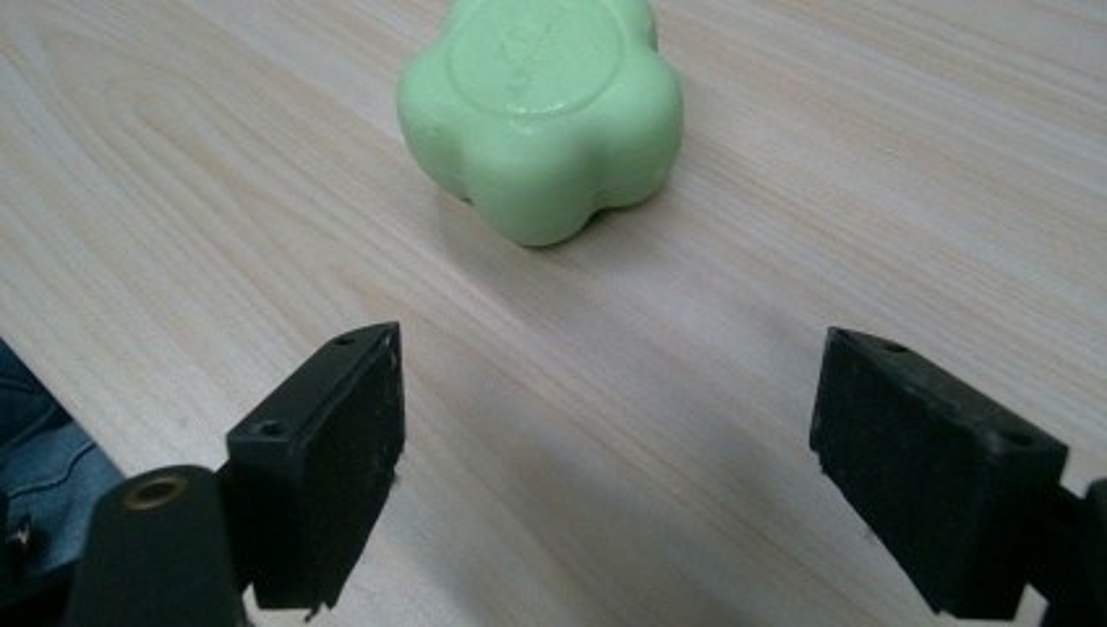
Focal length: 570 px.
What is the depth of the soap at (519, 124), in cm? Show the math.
Physical span: about 6.1 cm
Endpoints: (400, 124), (682, 124)
Span in pixels = 682 - 400 = 282 px
Distance from the camera = focal length * physical span / span in pixels = 570 * 6.1 / 282 = 12.3 cm
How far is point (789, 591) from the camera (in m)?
0.112
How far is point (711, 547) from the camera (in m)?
0.116
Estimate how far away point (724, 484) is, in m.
0.121
